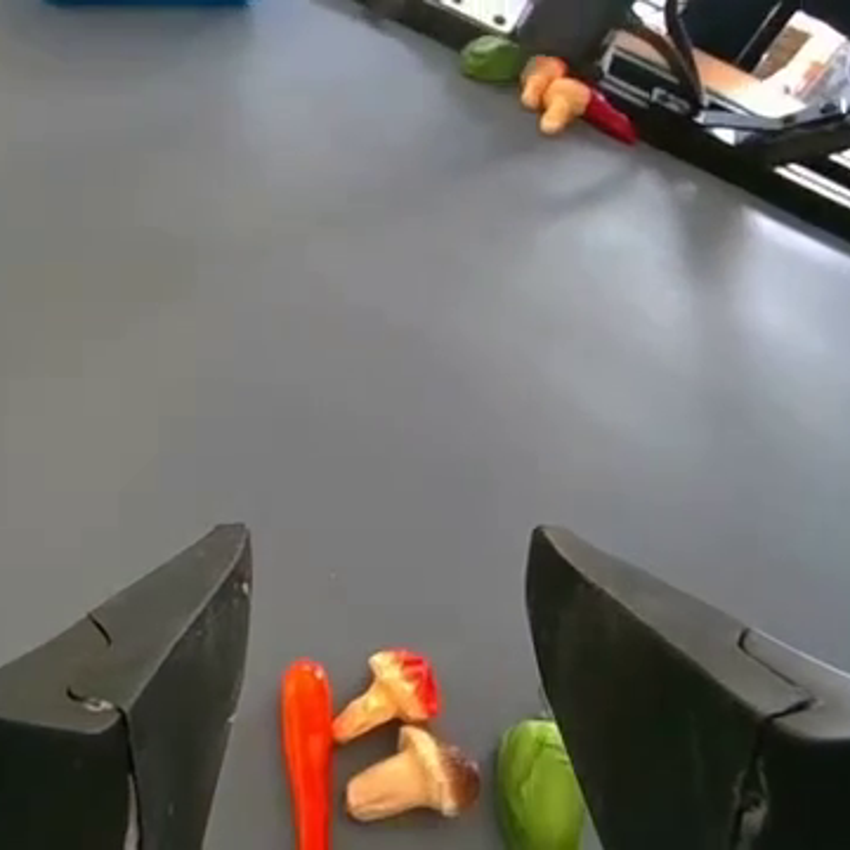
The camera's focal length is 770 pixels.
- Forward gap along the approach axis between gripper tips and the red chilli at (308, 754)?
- 0.074 m
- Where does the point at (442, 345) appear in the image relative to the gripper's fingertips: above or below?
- Above
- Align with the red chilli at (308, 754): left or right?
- Left
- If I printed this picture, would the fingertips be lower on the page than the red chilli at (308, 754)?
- No
